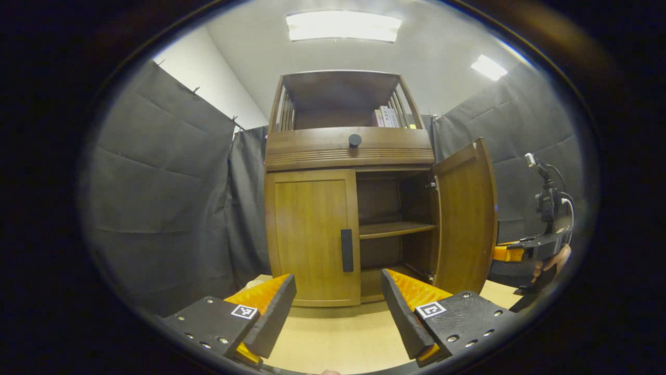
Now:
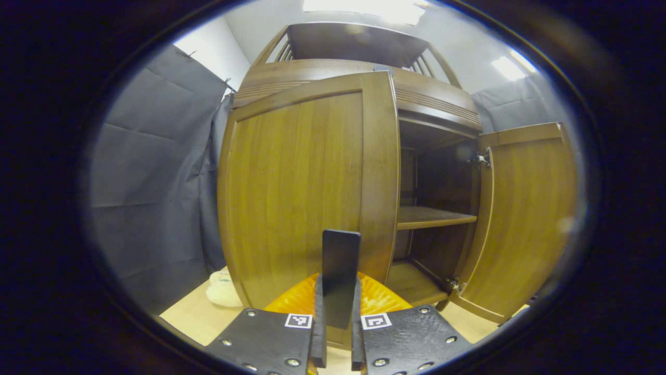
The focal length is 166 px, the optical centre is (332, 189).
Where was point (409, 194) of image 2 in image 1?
[396, 212]
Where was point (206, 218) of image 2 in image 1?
[233, 243]
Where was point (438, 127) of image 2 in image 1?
[398, 169]
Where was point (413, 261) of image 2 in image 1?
[404, 264]
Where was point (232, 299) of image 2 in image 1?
hidden
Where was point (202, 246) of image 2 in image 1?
[229, 266]
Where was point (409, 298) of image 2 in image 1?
hidden
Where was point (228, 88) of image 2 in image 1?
[236, 126]
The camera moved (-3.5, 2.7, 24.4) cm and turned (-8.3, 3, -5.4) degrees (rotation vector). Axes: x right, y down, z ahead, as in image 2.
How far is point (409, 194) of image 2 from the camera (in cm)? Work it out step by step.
In image 1: (396, 212)
Lens distortion: too large to triangulate
Depth by eye ≈ 66.3 cm
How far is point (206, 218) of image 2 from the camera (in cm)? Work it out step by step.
In image 1: (233, 243)
Lens distortion: too large to triangulate
Depth by eye ≈ 95.6 cm
